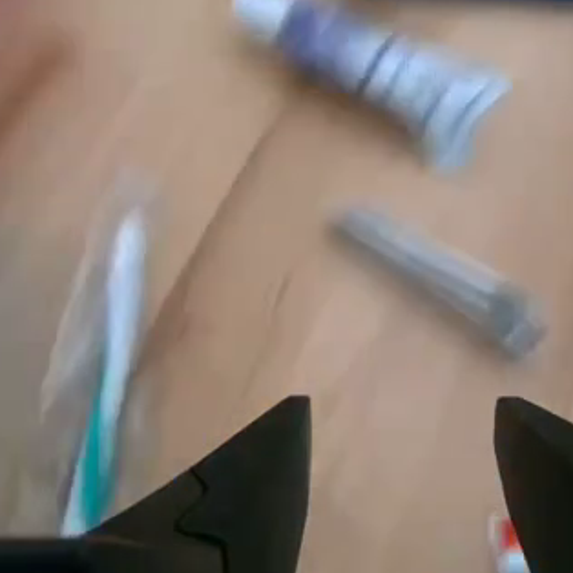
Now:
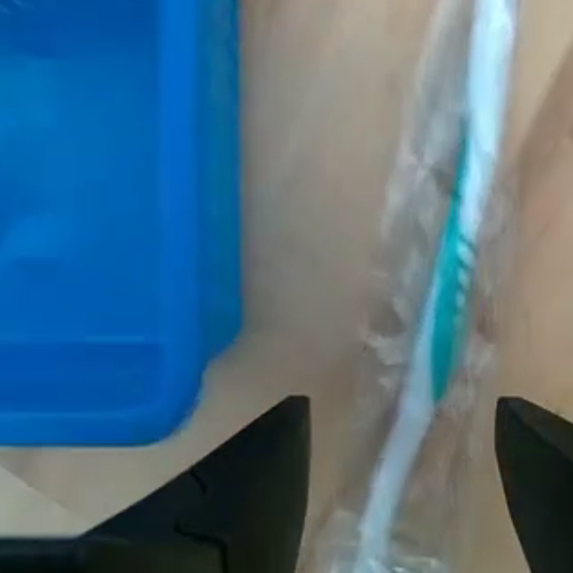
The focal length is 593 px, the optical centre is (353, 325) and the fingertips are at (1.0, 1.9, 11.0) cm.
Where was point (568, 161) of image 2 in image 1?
[175, 351]
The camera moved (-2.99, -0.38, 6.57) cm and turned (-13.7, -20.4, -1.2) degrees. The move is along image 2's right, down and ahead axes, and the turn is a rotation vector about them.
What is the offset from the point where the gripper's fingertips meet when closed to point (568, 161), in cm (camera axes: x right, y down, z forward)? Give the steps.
Match in image 1: (175, 351)
Lens distortion: small
Without the rotation = (175, 351) rotated by (13.7, 20.4, 1.2) degrees = (392, 207)
Shift in x = 392 - 568 = -176 px
Pixels from centre = 392 - 353 = 39 px
Depth = (focal length * move right - pixels from centre * move ahead) / shift = (593 * (-2.99) - 39 * 6.57) / (-176) = (-1773.07 - 256.23) / (-176) = -2029.3 / (-176) = 11.5 cm
Right of the camera = (x - centre x) * depth / focal length = (568 - 353) * 11.5 / 593 = 4.2 cm
Down from the camera = (y - centre y) * depth / focal length = (161 - 325) * 11.5 / 593 = -3.2 cm
Offset = (right, down, depth) - fingertips = (4.2, -3.2, 11.5) - (1.0, 1.9, 11.0) = (3.2, -5.1, 0.5) cm
Would the fingertips close on that exact spot? no
